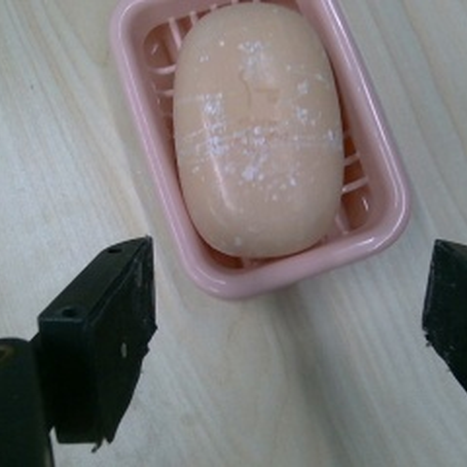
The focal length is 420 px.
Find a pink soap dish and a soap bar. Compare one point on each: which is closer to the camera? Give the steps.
Pink soap dish: pixel (150, 26), depth ≈ 15.4 cm
Soap bar: pixel (259, 133), depth ≈ 13.3 cm
Depths: 13.3 < 15.4
Closer: soap bar
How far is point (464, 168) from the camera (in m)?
0.179
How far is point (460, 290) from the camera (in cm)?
8.1
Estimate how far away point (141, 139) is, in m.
0.148
